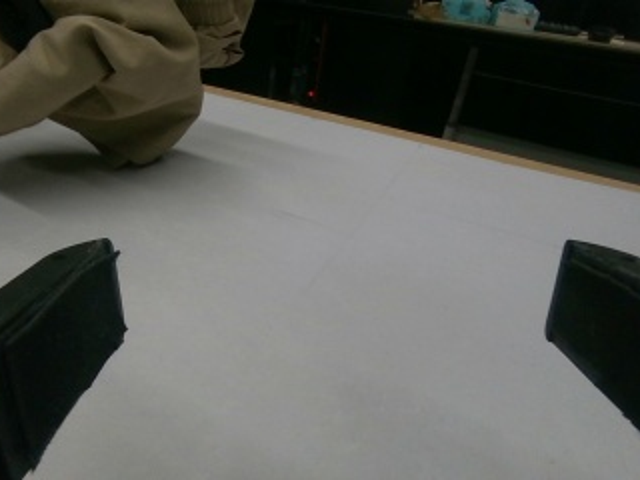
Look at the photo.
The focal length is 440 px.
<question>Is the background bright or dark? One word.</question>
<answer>Dark</answer>
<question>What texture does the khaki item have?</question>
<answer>Wrinkled and creased fabric</answer>
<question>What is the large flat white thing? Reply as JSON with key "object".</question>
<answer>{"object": "tabletop"}</answer>
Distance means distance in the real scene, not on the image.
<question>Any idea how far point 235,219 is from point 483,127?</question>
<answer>Approx. 63.7 inches</answer>
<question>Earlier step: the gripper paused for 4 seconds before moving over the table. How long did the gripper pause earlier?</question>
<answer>The gripper paused for 4 seconds.</answer>
